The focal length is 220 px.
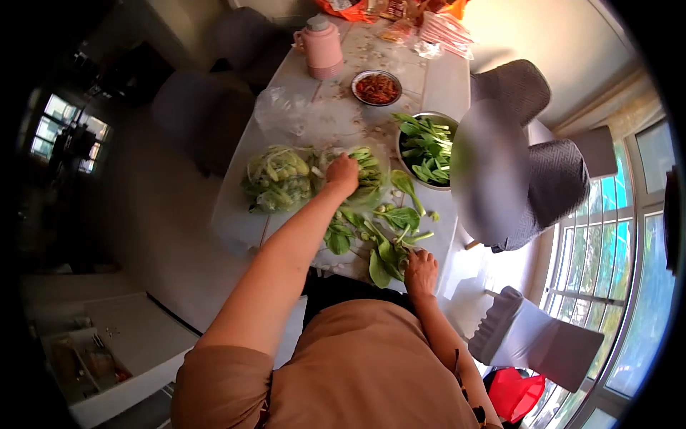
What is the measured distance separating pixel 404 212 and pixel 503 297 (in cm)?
102.6

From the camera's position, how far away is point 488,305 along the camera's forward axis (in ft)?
3.79

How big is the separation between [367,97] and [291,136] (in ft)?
0.94

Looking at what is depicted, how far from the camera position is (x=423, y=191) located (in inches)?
25.39

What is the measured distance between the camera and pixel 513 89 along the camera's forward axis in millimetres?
811

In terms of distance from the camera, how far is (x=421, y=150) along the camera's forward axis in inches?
22.18

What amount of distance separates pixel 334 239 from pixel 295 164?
23.7cm

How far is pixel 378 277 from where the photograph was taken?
592 mm

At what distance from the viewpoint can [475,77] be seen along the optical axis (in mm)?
941

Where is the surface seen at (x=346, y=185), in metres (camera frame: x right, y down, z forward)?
(0.003, -0.075, 0.483)

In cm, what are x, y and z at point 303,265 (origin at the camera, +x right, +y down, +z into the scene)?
(-6.9, 7.4, 34.9)

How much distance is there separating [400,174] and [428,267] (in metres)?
0.28

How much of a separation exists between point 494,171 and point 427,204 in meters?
0.70

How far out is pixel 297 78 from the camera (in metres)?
0.70

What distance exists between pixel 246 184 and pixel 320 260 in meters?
0.30

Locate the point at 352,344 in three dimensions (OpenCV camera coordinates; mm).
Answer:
(11, 196, 307)

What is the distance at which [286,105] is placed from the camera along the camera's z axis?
62.5 centimetres

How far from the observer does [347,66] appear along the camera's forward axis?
0.72m
